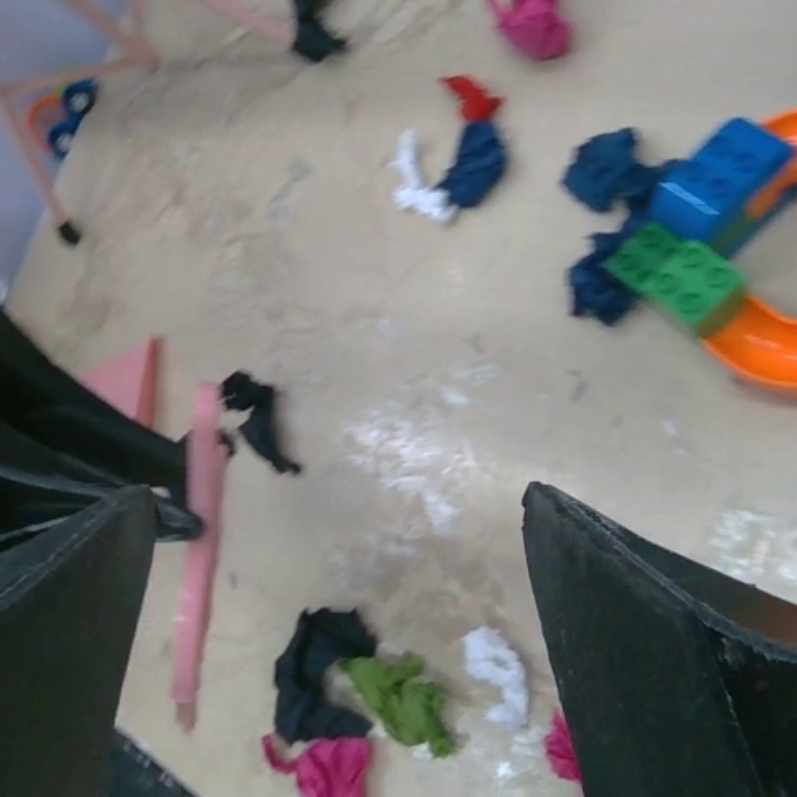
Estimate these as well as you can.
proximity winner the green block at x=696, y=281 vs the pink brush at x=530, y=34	The green block.
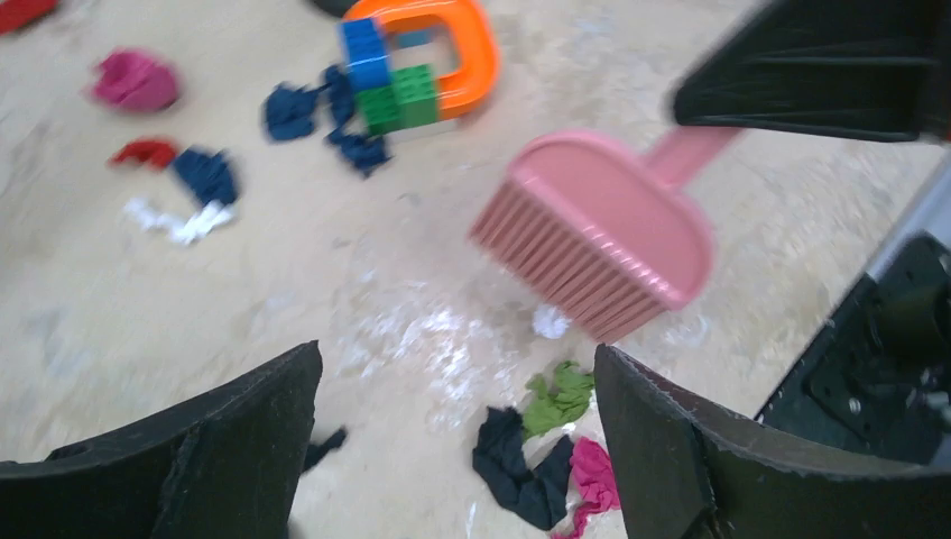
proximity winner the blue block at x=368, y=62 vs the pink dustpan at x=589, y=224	The pink dustpan.
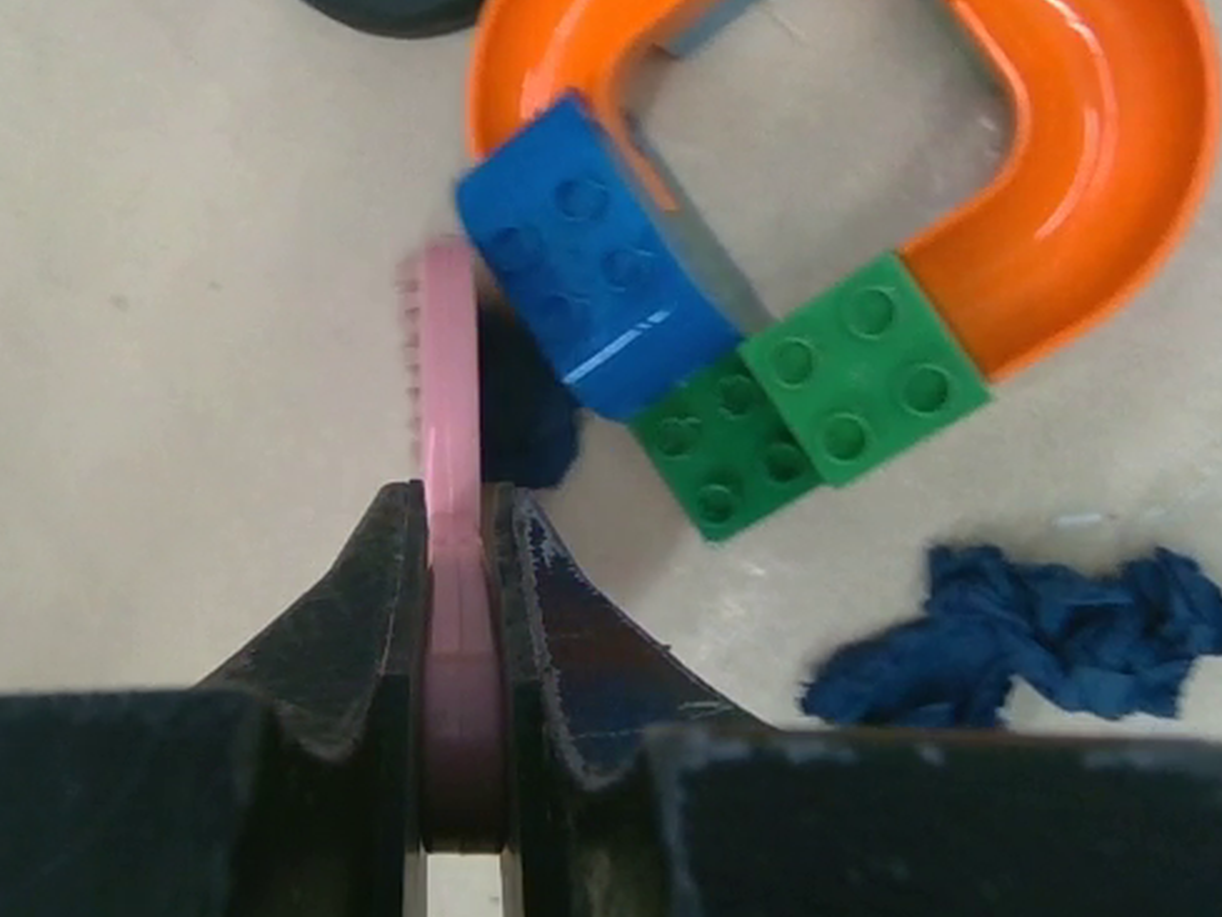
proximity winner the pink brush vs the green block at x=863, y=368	The pink brush.
